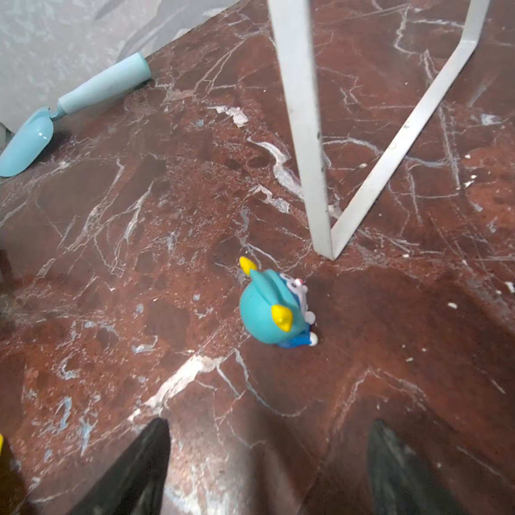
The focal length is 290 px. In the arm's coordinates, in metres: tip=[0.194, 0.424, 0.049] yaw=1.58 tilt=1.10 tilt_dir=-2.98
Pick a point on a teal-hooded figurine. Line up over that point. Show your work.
Teal-hooded figurine: at (277, 308)
Where the gripper would land: (285, 444)
Error right in the image ≈ 0.009 m, ignoring height (the point only appears left of the landing spot because of the viewpoint)
Error up in the image ≈ 0.035 m
Image right, in the arm's axes = (cos(yaw), sin(yaw)) = (cos(1.58), sin(1.58)) = (-0.009, 1.000)
Image up, in the arm's axes = (-sin(yaw), cos(yaw)) = (-1.000, -0.009)
Move = error right × image right + error up × image up = 0.009 × (-0.009, 1.000) + 0.035 × (-1.000, -0.009) = (-0.035, 0.009) m
Target = tip + move = (0.194, 0.424) + (-0.035, 0.009) = (0.159, 0.433) m
Distance to move = √((-0.035)² + 0.009²) = 0.036 m
Already lined up (within 0.02 m)? 0.036 ≥ 0.02, so no
